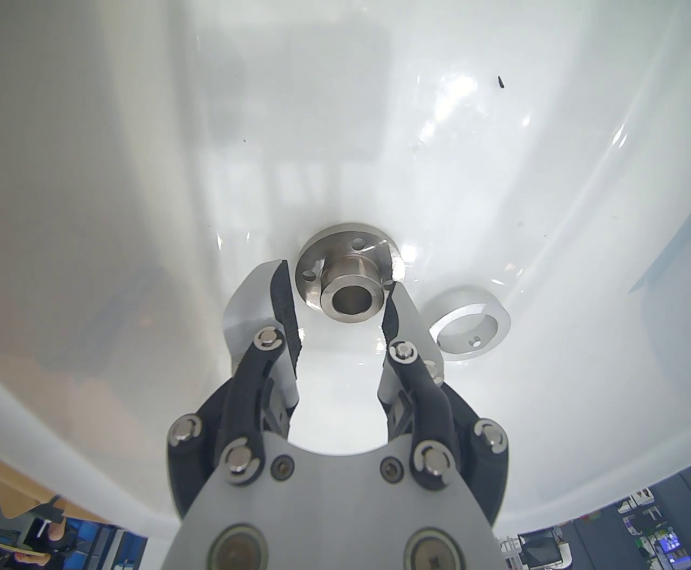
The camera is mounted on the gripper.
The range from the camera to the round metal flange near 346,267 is 11.8 centimetres.
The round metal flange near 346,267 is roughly 4.5 centimetres across.
